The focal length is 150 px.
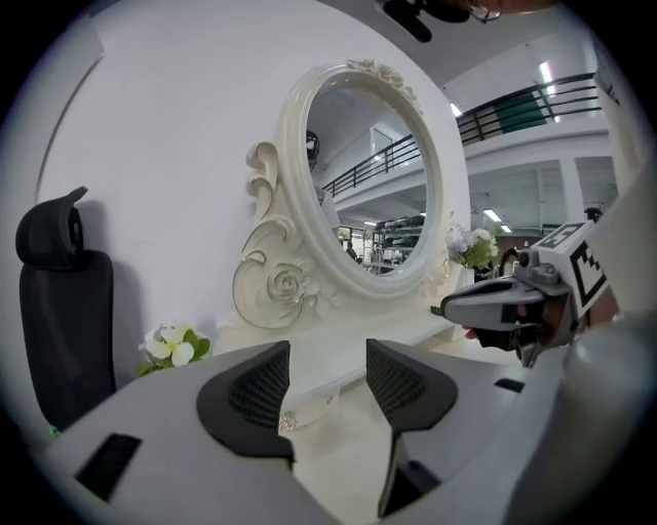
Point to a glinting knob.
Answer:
(288, 420)

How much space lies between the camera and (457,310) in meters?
0.128

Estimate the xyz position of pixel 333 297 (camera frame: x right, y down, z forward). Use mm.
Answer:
(10, 70, 296)

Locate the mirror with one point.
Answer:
(370, 174)

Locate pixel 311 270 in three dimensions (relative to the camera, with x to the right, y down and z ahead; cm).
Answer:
(-2.9, 1.5, 27.0)

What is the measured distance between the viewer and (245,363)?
61 mm

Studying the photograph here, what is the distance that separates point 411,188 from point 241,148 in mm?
3520

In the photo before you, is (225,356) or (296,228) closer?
(225,356)

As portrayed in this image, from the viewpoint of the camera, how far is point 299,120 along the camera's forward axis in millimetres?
216

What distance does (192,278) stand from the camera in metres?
0.207

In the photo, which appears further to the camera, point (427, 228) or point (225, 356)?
point (427, 228)

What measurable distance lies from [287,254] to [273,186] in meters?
0.113

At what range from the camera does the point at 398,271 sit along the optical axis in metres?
0.399

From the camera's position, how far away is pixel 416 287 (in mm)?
394

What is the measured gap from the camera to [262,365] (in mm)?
65

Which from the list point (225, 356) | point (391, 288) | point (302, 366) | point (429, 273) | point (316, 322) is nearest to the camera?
point (225, 356)

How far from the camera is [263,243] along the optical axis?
0.758 ft

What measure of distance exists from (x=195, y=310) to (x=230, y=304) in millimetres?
70

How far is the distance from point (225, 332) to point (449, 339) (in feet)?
1.798
